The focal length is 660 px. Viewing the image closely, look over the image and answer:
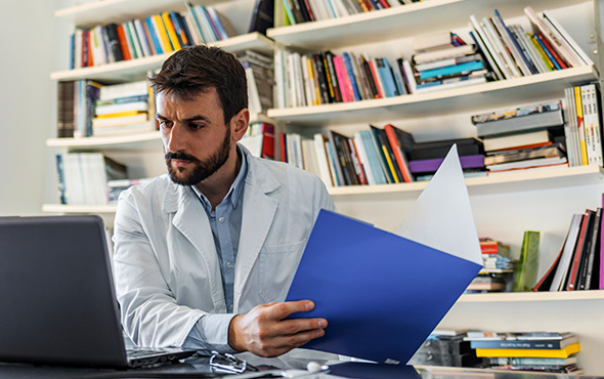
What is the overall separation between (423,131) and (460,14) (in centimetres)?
46

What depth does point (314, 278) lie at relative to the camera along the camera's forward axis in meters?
0.91

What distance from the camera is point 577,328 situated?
7.49 feet

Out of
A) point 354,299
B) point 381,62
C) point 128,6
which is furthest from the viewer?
point 128,6

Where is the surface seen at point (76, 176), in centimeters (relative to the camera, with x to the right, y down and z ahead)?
(-108, -6, 312)

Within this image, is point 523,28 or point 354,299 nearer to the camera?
point 354,299

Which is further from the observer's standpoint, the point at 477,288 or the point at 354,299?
the point at 477,288

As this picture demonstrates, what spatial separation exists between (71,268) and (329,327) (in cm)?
37

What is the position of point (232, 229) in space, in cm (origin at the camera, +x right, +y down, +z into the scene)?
(-17, 10, 158)

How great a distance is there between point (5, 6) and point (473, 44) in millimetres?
2308

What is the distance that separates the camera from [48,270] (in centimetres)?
84

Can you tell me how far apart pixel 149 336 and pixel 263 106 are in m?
1.64

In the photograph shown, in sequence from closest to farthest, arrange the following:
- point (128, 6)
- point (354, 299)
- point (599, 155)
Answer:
1. point (354, 299)
2. point (599, 155)
3. point (128, 6)

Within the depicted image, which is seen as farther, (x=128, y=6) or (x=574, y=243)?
(x=128, y=6)

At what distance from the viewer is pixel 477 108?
98.1 inches

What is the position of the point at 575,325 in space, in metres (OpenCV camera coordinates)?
(0.93, 0.46, 2.29)

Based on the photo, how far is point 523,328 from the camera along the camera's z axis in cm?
238

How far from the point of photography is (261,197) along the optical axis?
1.54 metres

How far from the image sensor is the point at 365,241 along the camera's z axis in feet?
2.84

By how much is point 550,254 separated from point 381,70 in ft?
2.96

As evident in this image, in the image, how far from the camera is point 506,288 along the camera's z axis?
2.32m

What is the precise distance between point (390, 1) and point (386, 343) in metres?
1.83

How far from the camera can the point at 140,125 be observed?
2.95m
